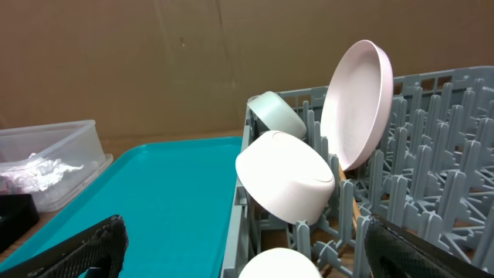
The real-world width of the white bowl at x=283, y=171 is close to 10.3 centimetres.
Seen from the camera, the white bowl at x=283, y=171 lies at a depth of 24.7 centimetres.
